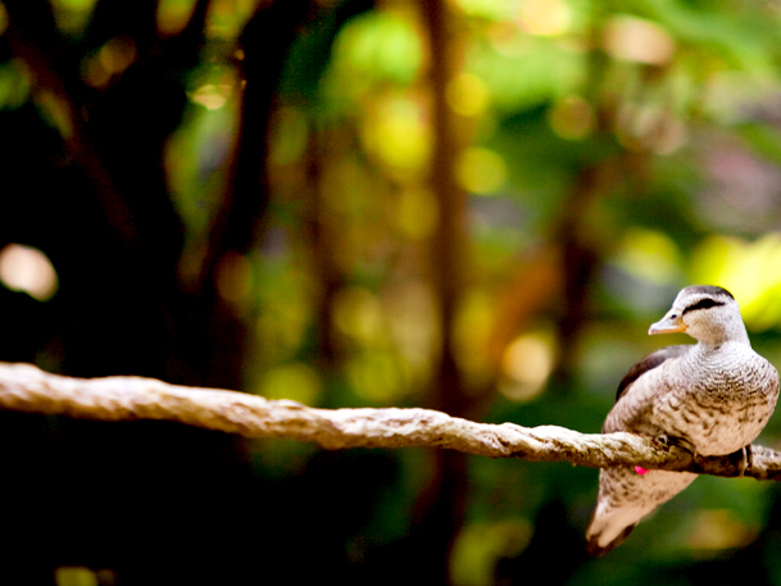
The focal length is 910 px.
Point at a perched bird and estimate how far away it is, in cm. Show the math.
Pixel: (682, 408)
Edge pixels: (595, 554), (739, 308)
Size in the image = sqrt((739 - 595)^2 + (554 - 308)^2) = 285 px
Actual size ≈ 21.5 cm
Depth = focal length * actual size / size in the image = 910 * 21.5 / 285 = 68.6 cm
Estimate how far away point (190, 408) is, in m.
0.622
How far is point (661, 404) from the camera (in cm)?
69.2
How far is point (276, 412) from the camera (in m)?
0.629
